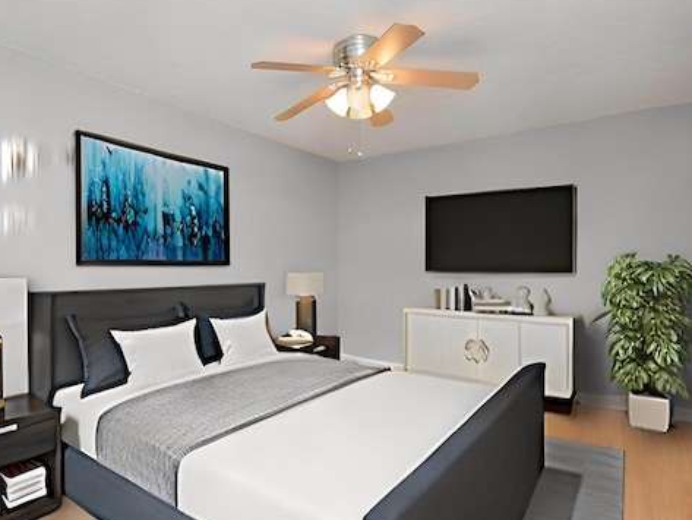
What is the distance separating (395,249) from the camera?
5.48 meters

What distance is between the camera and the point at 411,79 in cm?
256

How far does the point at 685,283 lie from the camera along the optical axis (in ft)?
12.5

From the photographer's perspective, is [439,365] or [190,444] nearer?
[190,444]

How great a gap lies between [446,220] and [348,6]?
3130 mm

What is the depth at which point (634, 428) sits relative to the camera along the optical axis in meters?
3.78

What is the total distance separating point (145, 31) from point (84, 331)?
71.5 inches

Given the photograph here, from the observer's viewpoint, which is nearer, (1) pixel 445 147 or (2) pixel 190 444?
(2) pixel 190 444

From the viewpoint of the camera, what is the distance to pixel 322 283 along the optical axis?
4.81 m

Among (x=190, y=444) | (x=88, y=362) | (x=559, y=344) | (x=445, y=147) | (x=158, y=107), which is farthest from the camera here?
(x=445, y=147)

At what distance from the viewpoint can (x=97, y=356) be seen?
275cm

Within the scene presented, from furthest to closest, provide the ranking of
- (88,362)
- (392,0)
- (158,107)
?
(158,107), (88,362), (392,0)

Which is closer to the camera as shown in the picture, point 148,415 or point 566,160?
point 148,415

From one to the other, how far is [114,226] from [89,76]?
101 centimetres

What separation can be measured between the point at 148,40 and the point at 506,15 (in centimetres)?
196

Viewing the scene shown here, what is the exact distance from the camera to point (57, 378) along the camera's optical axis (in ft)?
9.07

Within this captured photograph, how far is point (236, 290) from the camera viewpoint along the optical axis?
4156mm

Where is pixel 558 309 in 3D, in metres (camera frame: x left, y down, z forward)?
(-1.99, 0.47, 4.61)

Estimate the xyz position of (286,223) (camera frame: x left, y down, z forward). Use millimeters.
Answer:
(641, -380, 4922)

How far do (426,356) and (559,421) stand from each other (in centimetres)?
132

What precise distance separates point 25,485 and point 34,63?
242cm

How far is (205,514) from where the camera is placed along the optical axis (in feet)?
5.61

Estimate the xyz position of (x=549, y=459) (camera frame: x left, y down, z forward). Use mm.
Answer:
(-1342, 1327, 3226)
